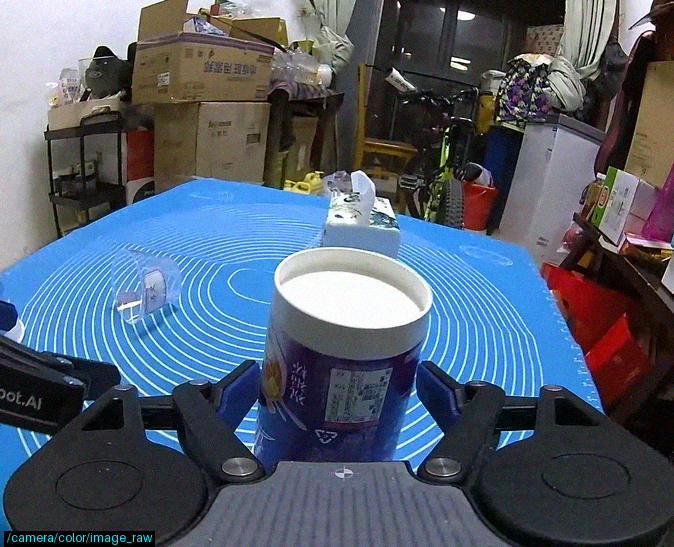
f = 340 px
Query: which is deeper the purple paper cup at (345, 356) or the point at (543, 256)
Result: the point at (543, 256)
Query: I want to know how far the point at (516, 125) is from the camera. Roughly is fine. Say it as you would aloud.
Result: one hundred sixty-six centimetres
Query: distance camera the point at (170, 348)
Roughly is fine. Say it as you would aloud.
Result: twenty-four centimetres
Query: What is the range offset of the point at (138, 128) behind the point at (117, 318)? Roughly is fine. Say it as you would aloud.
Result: seventy-seven centimetres
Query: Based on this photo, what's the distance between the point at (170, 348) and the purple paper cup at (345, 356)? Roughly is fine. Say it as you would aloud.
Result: twenty centimetres
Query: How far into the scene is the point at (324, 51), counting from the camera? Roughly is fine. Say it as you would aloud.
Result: one hundred sixty-five centimetres
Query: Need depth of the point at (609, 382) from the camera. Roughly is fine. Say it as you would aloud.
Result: fifty-eight centimetres
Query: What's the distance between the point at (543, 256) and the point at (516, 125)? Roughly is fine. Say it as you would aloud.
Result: eighty-seven centimetres
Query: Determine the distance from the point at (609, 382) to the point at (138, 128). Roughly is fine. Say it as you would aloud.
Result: one hundred sixty-three centimetres
